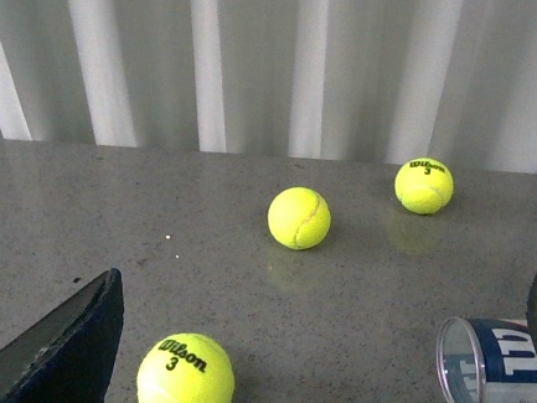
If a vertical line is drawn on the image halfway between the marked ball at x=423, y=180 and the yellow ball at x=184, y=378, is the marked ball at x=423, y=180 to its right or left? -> right
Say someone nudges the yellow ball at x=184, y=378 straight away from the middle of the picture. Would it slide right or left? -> left
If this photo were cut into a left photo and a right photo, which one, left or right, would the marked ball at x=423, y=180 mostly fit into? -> right
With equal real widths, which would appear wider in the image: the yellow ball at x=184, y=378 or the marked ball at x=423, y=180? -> the yellow ball
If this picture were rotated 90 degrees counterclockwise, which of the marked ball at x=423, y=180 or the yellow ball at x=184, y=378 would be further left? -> the marked ball
